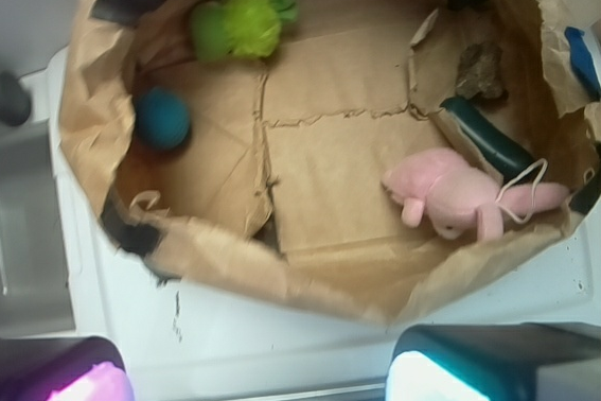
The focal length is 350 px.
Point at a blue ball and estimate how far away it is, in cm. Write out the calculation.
Position in the image: (163, 119)
Endpoints: (162, 89), (162, 150)
Apparent span = 150 - 89 = 61 px
Actual span ~ 4.2 cm
Distance = focal length * actual span / apparent span = 350 * 4.2 / 61 = 24.1 cm
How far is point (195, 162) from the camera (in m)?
0.26
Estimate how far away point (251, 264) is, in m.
0.13
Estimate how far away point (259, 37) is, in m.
0.22
